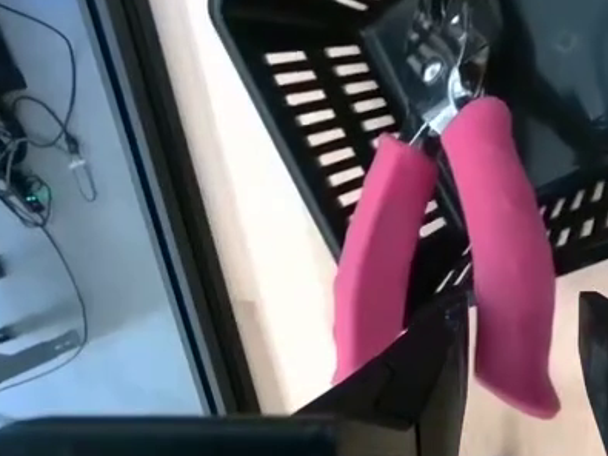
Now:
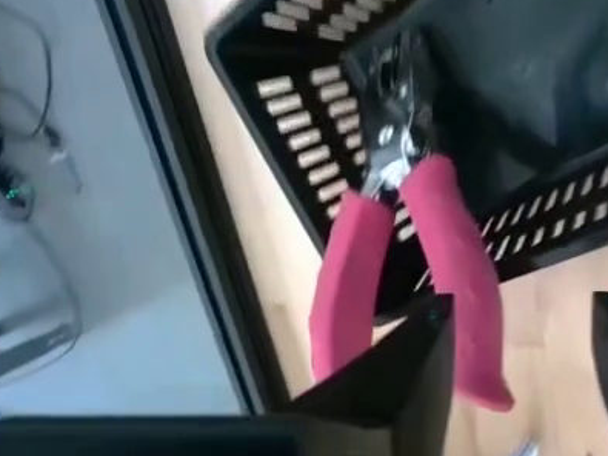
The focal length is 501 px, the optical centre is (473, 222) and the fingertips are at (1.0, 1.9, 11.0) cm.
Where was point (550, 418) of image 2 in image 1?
[526, 437]
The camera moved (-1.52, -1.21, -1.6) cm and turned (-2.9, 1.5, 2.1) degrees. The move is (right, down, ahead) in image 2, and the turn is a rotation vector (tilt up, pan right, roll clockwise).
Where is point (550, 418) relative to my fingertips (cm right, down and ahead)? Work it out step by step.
Match in image 1: (526, 437)
Lens distortion: small
With the camera's turn undone = (526, 437) rotated by (2.9, -1.5, -2.1) degrees = (519, 405)
Shift in x = 519 − 550 = -31 px
Pixels from centre = 519 − 473 = 46 px
Depth = (focal length × move right − pixels from centre × move ahead) ÷ shift = (501 × (-1.52) − 46 × (-1.6)) ÷ (-31) = (-761.52 − (-73.6)) ÷ (-31) = -687.92 ÷ (-31) = 22.2 cm
Right of the camera = (x − centre x) × depth ÷ focal length = (550 − 473) × 22.2 ÷ 501 = 3.4 cm
Down from the camera = (y − centre y) × depth ÷ focal length = (418 − 222) × 22.2 ÷ 501 = 8.7 cm
Offset = (right, down, depth) − fingertips = (3.4, 8.7, 22.2) − (1.0, 1.9, 11.0) = (2.4, 6.8, 11.2) cm
Is that point where the fingertips would close? no
